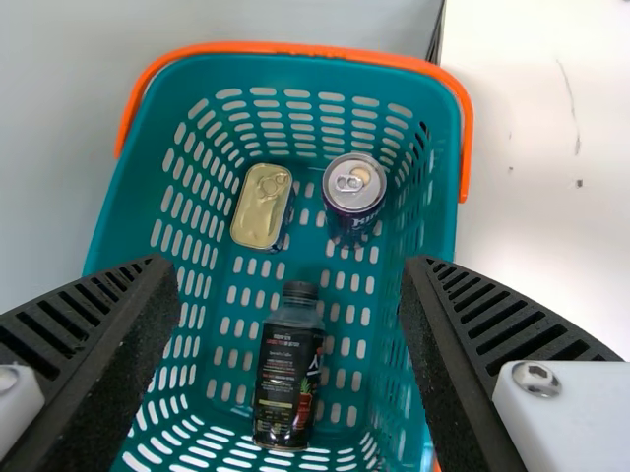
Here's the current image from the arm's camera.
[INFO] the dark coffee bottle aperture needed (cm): 6.1
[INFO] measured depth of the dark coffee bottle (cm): 37.4
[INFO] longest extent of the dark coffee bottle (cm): 16.2
